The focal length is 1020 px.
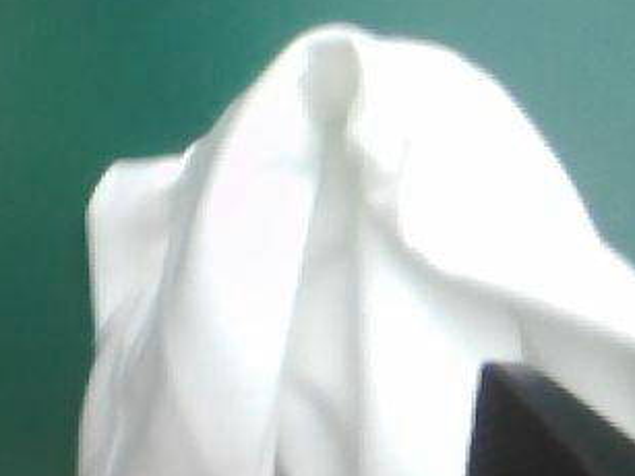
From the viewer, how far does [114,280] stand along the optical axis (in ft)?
0.767

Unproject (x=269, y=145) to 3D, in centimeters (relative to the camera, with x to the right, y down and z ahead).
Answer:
(-1.1, -2.1, 23.4)

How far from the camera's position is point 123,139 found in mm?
241

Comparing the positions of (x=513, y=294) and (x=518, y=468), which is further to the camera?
(x=513, y=294)

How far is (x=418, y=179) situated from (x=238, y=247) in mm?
42

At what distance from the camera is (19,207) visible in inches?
9.50

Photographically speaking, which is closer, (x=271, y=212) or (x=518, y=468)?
(x=518, y=468)

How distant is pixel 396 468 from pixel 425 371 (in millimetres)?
21

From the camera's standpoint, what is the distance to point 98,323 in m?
0.233

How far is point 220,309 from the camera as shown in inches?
8.90

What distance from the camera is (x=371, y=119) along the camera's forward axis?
9.12 inches

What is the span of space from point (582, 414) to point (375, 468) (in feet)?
0.372

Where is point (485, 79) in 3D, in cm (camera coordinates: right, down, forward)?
(3.7, -3.6, 23.5)

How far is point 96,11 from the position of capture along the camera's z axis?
246 mm

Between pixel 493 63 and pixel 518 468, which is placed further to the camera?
pixel 493 63

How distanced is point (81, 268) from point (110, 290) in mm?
10

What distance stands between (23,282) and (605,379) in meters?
0.129

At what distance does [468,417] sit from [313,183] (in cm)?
5.9

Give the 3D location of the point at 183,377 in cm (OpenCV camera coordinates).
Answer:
(-2.9, 3.0, 22.3)

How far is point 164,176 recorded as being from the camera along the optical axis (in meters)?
0.238

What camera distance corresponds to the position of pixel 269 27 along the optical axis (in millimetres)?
242
